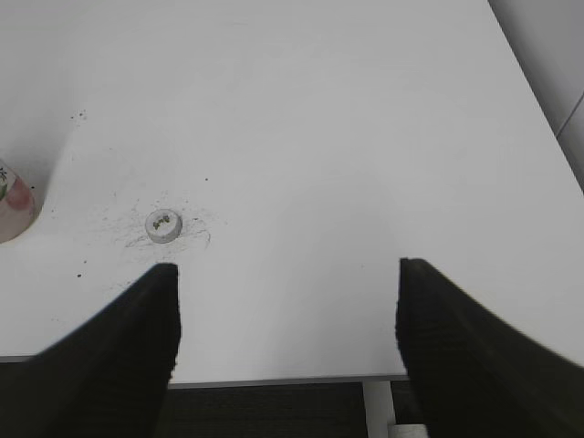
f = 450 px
**Report fingertip-to-bottle range. Report lengths in centimeters. Reply in plain English.**
Distance is 34.8 cm.

